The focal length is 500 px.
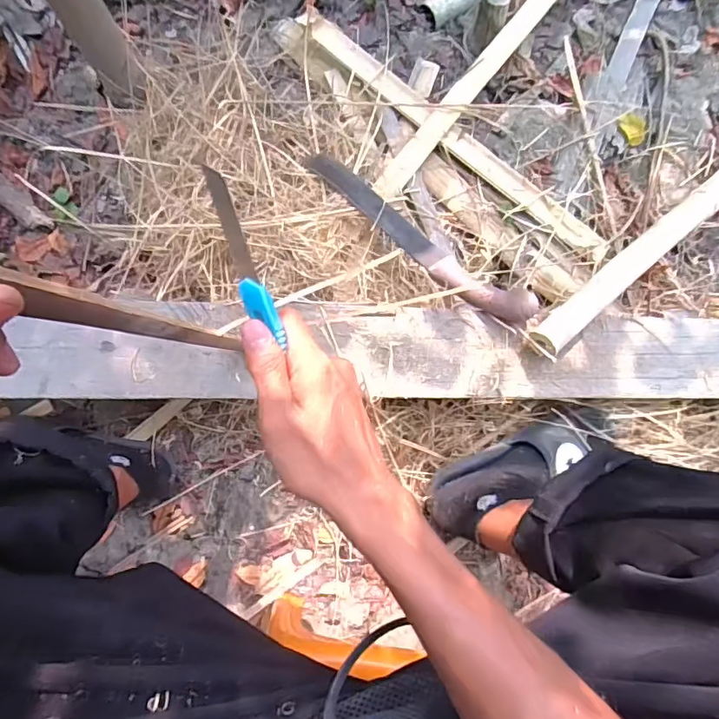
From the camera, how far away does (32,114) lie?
775 millimetres

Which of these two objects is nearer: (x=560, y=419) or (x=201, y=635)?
(x=201, y=635)

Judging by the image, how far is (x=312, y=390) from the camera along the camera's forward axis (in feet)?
0.92

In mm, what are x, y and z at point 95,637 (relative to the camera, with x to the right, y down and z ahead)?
(-161, 170, 308)

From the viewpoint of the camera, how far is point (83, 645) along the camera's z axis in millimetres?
300

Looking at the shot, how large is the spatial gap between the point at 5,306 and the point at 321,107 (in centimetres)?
70.7

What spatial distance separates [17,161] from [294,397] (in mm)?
771

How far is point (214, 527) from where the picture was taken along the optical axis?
0.71 metres

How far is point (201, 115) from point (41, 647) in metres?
0.66

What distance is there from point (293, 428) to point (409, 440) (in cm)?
43.1

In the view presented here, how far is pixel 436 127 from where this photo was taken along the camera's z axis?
74.5cm

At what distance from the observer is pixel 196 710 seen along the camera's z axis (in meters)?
0.32

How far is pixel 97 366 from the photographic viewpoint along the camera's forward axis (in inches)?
22.00

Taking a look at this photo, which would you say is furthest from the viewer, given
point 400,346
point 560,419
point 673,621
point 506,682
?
point 560,419

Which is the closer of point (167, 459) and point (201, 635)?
point (201, 635)

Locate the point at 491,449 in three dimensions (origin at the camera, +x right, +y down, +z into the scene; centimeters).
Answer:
(17.6, 12.0, 67.4)

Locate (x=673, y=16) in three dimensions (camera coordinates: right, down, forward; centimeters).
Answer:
(52.3, -57.0, 84.0)

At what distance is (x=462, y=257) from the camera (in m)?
0.74

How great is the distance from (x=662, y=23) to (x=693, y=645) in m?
0.96

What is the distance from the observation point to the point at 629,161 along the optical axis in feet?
2.62

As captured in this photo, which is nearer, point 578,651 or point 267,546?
point 578,651

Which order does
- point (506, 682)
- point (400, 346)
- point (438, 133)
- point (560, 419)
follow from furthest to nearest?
point (438, 133) → point (560, 419) → point (400, 346) → point (506, 682)

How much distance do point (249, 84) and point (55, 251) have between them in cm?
38.2
